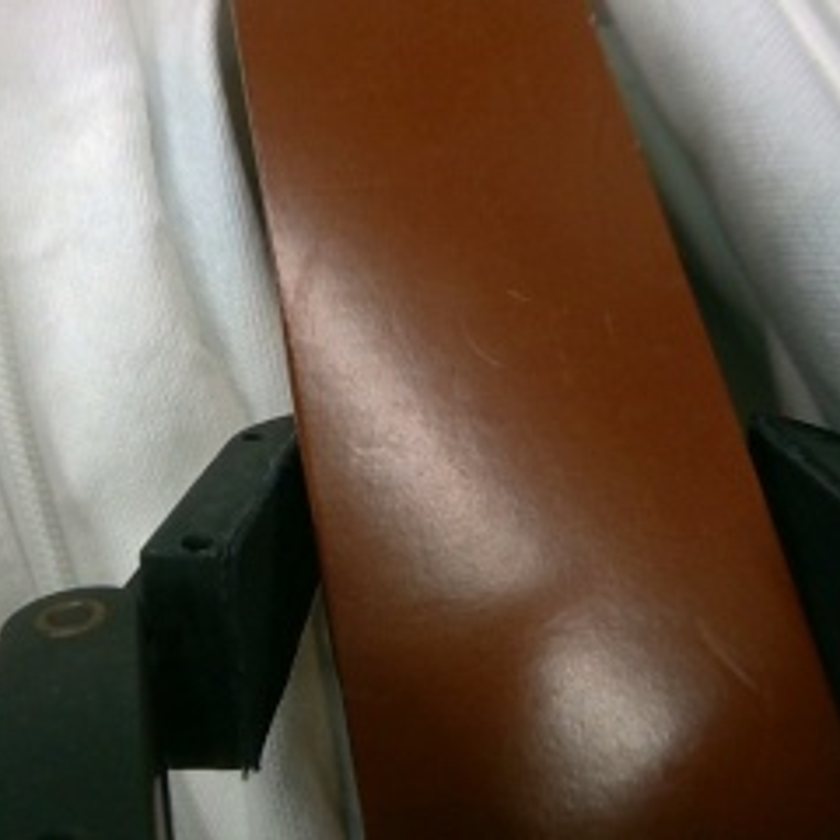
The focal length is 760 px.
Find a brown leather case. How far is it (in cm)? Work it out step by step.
Location: (586, 691)
Endpoints: (307, 459), (722, 390)
Size in pixels = √((722 − 307)² + (459 − 390)²) = 421 px
Physical size ≈ 4.6 cm
Distance from the camera = focal length × physical size ÷ size in pixels = 760 × 4.6 ÷ 421 = 8.3 cm
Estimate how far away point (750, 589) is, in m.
0.08
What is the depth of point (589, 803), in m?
0.07
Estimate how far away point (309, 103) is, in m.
0.09
